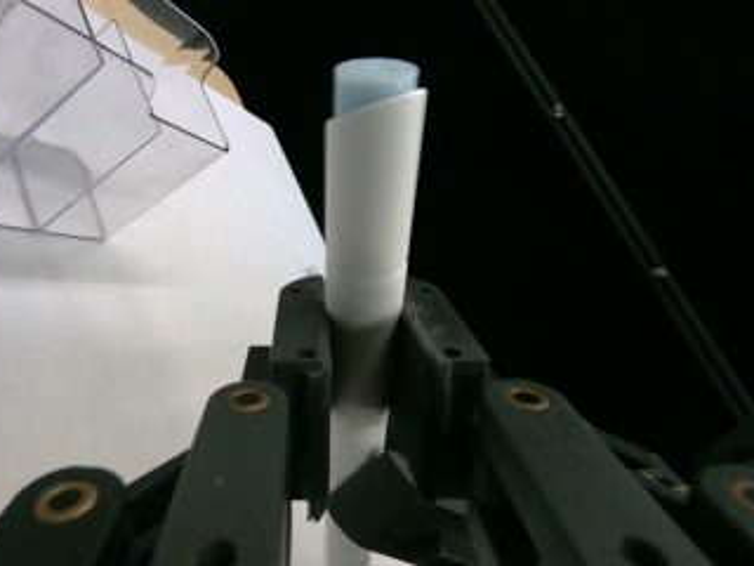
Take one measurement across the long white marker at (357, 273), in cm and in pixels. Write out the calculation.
True span ~ 1.3 cm
Endpoints: (326, 270), (403, 278)
Span in pixels = sqrt((403 - 326)**2 + (278 - 270)**2) = 77 px
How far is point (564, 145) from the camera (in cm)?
105.5
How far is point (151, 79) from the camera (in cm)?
17.1
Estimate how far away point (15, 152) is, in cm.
17.6
